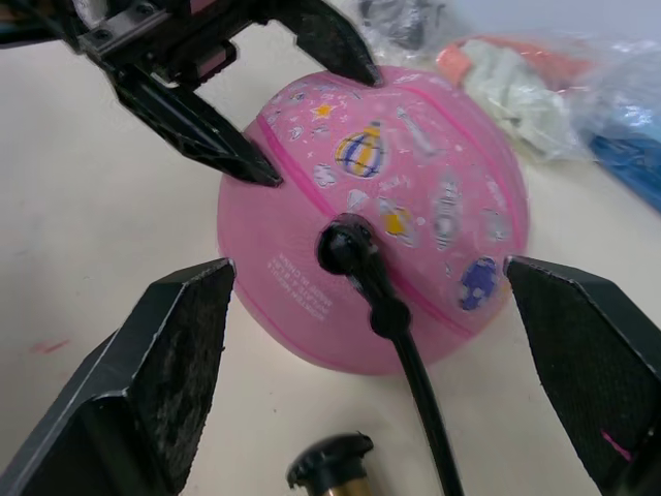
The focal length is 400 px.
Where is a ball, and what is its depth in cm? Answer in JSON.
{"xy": [403, 154], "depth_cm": 17.8}
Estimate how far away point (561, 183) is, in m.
0.421
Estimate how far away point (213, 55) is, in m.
0.210
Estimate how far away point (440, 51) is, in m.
0.562
